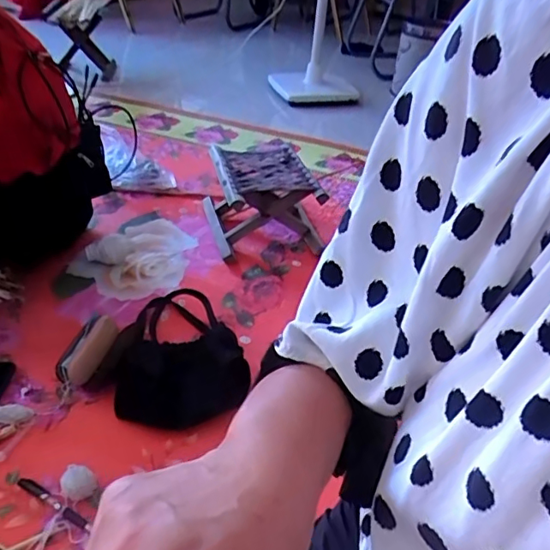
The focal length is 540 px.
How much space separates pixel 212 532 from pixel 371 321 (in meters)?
0.137

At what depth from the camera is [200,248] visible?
1.240 metres

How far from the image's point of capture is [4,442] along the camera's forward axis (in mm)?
788

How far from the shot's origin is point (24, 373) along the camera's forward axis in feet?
2.951

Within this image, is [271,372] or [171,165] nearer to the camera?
[271,372]

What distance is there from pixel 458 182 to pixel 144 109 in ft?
5.520

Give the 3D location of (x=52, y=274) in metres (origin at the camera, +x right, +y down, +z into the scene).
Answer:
(-0.445, -0.001, 1.081)

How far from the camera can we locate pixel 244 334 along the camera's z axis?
1042 mm

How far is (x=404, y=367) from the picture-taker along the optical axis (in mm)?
269

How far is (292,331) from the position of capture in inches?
12.05

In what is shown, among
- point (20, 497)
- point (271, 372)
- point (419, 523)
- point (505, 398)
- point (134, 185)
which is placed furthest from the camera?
point (134, 185)

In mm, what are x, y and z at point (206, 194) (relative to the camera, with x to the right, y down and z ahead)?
(-180, -212, 1429)

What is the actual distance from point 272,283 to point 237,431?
90.8cm

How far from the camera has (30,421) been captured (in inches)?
32.30

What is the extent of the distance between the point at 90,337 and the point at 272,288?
0.405 metres

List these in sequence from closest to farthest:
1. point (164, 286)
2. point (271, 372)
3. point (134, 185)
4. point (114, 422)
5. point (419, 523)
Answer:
point (419, 523), point (271, 372), point (114, 422), point (164, 286), point (134, 185)

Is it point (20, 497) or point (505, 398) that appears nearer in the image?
point (505, 398)

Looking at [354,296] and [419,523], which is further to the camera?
[354,296]

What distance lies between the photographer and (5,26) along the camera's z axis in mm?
846

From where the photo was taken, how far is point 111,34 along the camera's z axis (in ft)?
7.641

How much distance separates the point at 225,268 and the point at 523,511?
100.8 centimetres

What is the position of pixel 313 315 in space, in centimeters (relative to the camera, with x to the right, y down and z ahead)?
(2.4, 2.6, 34.0)

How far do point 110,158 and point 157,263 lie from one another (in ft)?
1.368
